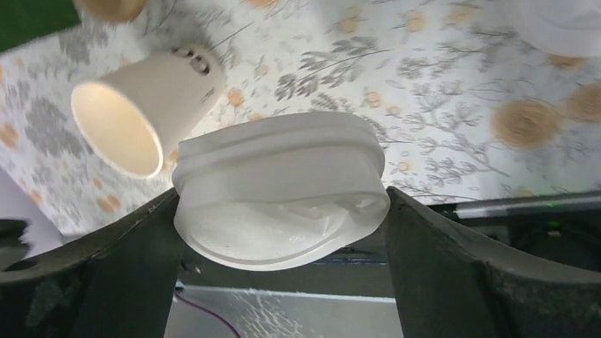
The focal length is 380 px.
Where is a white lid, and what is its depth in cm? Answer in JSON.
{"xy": [280, 189], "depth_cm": 11.6}
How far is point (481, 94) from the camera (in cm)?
26.3
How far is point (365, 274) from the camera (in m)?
0.427
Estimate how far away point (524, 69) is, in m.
0.242
